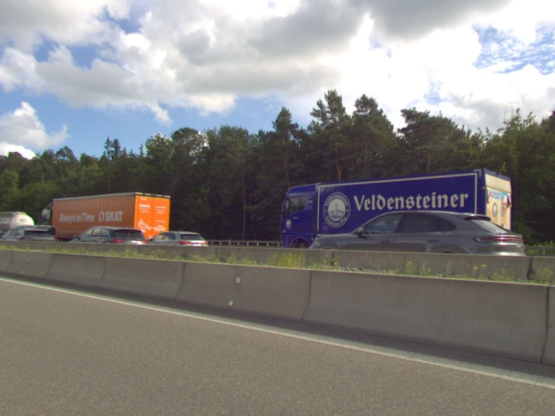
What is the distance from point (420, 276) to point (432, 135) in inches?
1837

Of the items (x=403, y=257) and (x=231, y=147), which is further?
(x=231, y=147)

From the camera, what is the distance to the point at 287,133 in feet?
214

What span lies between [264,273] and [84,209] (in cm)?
3242

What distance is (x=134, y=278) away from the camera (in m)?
11.3

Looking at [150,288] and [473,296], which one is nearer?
[473,296]

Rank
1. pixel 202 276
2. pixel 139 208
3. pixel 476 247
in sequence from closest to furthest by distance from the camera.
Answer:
pixel 476 247
pixel 202 276
pixel 139 208

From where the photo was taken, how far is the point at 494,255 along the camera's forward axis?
6683 millimetres

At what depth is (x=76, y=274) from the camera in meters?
13.5

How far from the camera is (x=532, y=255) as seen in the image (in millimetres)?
6316

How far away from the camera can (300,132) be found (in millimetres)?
68873

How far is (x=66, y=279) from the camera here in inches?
542

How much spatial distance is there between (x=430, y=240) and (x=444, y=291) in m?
3.22

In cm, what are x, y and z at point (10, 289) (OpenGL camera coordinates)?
(-689, -206, -1295)

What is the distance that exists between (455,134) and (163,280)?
5504 cm

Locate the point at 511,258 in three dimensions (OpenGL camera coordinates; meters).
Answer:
(3.30, -0.69, -6.52)

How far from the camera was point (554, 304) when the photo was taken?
16.2 feet

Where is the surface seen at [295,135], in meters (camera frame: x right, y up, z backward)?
(2.62, 9.59, -65.09)

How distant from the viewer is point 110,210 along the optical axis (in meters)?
34.4

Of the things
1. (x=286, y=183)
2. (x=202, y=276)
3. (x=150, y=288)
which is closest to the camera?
(x=202, y=276)

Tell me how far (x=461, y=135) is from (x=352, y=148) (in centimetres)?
1352

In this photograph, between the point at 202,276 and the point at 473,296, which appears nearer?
the point at 473,296

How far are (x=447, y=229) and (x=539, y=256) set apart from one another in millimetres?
2649
